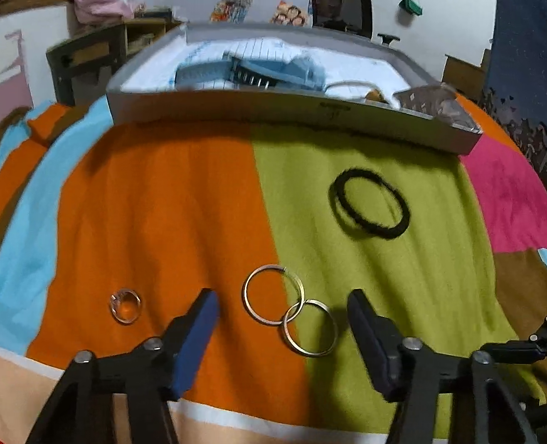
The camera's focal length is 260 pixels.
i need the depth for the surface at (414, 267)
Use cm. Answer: The camera is 15.1 cm from the surface at (414, 267).
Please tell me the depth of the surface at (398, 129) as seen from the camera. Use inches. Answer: Looks like 7.3 in.
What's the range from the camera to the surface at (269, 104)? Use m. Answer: I'd estimate 0.170 m.
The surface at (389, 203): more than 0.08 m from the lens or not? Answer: yes
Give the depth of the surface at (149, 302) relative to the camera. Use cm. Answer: That's 12.5 cm.
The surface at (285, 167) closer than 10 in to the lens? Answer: yes
